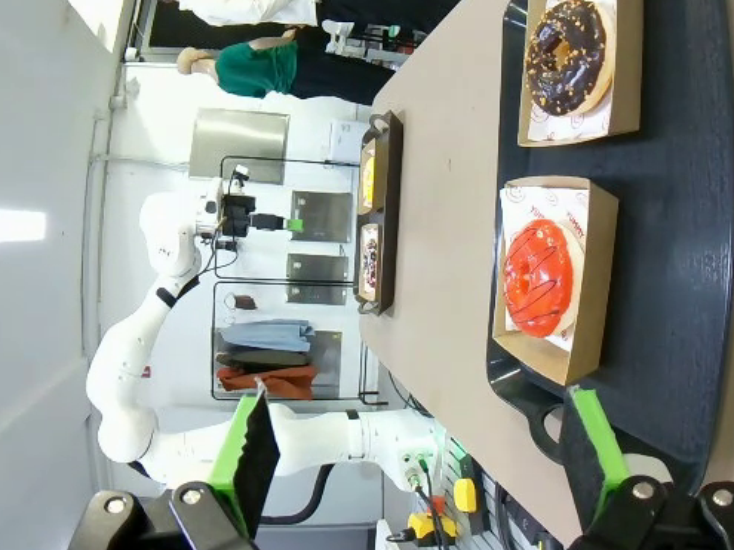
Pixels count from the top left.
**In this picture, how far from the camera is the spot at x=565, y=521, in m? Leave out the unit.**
0.394

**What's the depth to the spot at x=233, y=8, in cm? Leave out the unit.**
218.5

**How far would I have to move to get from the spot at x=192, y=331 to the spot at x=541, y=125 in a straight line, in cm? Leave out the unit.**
439.7

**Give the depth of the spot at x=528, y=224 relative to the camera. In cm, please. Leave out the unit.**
40.6

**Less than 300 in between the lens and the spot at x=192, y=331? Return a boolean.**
True

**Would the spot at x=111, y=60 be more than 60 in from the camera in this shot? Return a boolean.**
True

